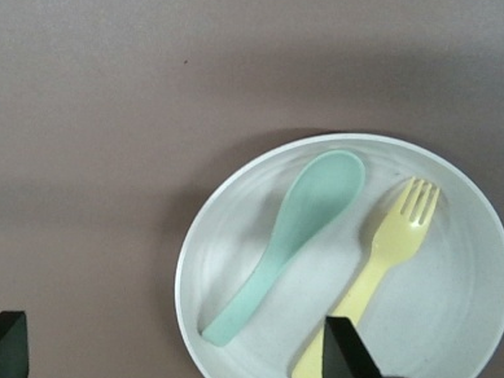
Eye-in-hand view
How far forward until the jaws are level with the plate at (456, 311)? ~15.3 cm
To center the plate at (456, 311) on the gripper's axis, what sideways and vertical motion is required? 17.0 cm right and 5.2 cm down
